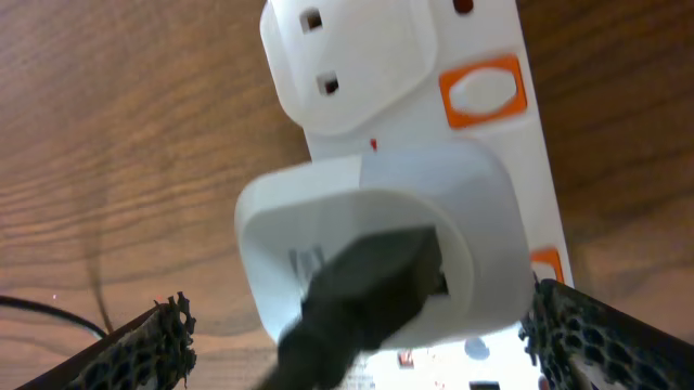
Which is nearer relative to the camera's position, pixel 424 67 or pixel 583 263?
pixel 424 67

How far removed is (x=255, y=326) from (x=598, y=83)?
0.165m

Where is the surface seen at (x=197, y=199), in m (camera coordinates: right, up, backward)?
(-0.068, -0.003, -0.163)

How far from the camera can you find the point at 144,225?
17.7 centimetres

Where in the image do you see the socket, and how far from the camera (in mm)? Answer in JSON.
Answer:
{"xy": [525, 146], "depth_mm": 95}

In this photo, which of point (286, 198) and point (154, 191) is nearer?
point (286, 198)

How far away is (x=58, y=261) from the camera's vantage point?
20.3cm

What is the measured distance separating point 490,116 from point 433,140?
0.63 inches

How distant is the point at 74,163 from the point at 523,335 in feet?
0.718

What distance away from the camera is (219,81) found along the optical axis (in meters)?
0.147

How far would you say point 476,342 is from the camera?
10.7 centimetres

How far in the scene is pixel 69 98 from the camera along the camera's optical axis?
17.6 cm

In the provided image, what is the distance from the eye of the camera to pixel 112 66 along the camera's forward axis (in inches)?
6.44

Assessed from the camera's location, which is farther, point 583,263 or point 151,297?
point 151,297

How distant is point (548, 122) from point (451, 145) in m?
0.056

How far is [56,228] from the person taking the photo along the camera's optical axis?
7.79 inches

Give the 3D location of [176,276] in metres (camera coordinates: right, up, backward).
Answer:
(-0.084, -0.042, -0.176)

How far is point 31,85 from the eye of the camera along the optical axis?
0.182 meters
